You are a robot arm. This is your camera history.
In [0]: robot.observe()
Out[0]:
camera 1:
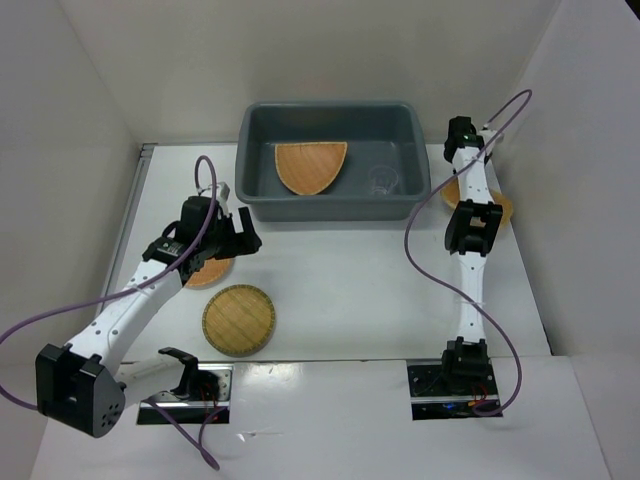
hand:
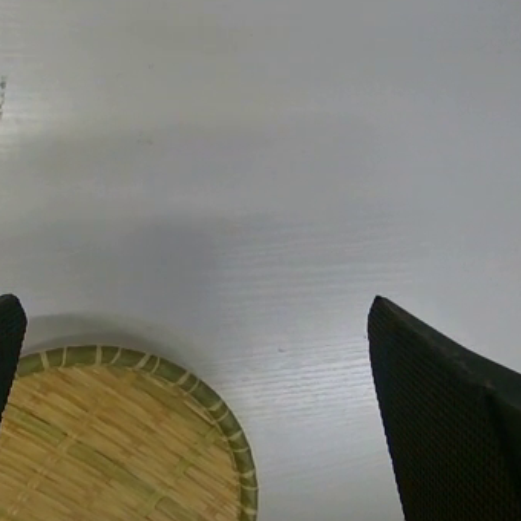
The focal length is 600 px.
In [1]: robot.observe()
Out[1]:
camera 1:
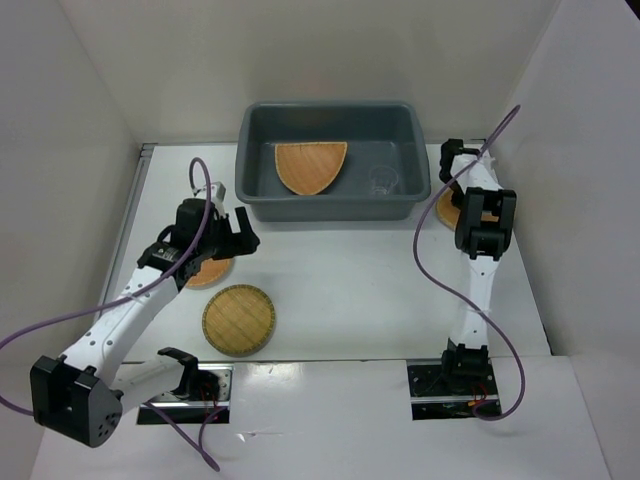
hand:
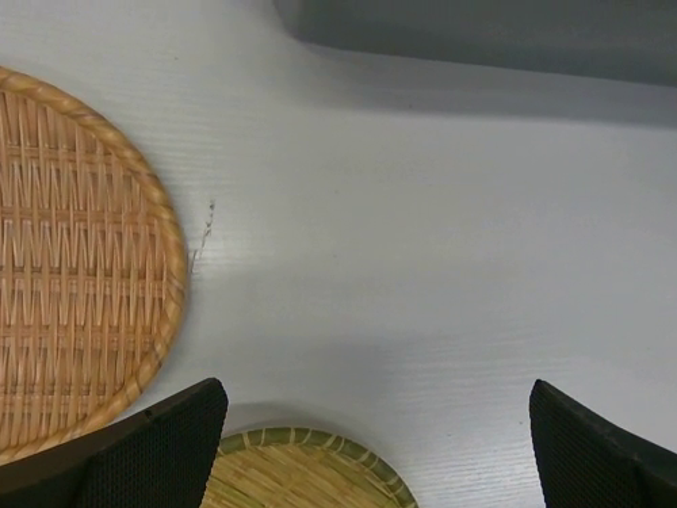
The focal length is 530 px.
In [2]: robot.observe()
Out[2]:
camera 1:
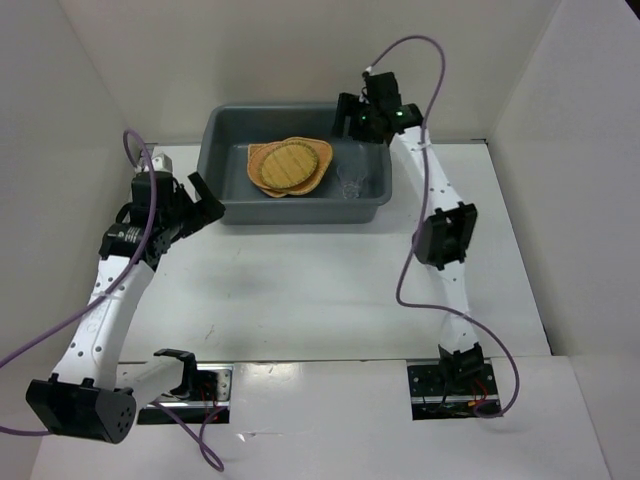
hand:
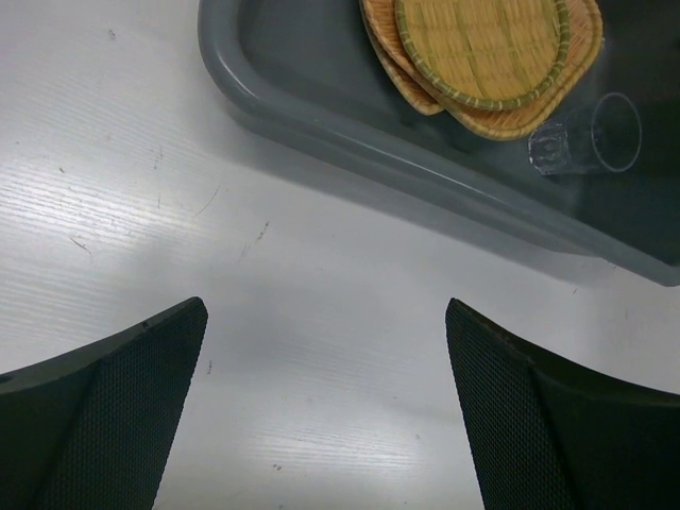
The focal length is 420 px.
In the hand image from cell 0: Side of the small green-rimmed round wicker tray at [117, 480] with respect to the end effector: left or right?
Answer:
left
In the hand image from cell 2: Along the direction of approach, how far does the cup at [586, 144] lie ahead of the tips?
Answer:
about 29.1 cm
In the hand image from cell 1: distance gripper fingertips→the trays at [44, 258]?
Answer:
about 19.1 cm
